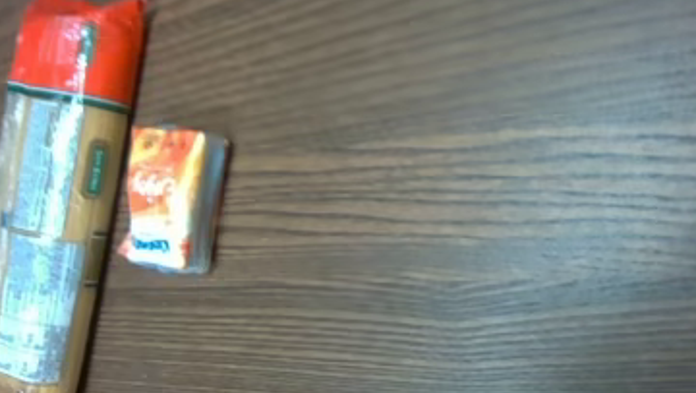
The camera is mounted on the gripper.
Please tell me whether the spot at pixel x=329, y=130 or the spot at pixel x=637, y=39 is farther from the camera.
spot at pixel x=329, y=130
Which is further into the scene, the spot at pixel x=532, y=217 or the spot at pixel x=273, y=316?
spot at pixel x=273, y=316
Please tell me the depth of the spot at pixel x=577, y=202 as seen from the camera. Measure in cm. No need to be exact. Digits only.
29
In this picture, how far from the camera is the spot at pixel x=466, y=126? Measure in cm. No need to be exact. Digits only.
31
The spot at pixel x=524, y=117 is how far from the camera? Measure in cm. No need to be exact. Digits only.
30
